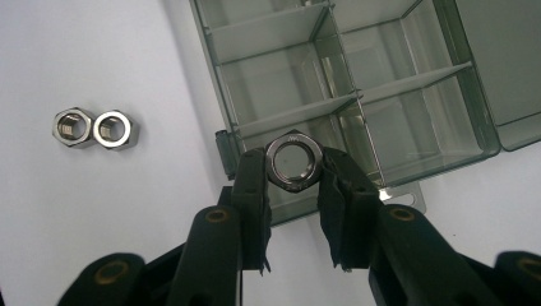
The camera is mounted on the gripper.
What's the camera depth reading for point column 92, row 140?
16.1 cm

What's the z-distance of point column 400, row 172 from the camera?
17.8 cm

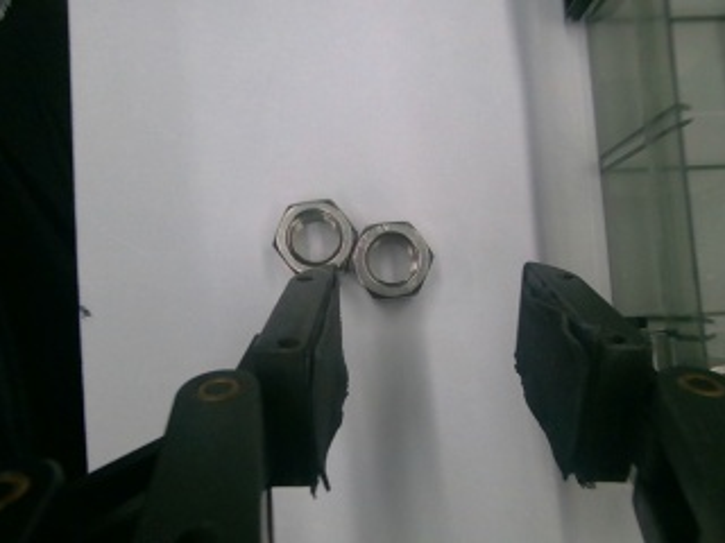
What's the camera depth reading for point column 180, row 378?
14.6 cm

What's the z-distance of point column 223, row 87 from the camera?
15.1 cm

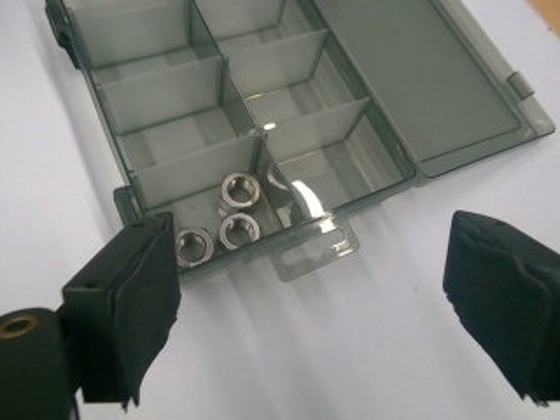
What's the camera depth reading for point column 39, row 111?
21.0 cm

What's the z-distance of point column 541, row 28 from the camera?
31.7 cm

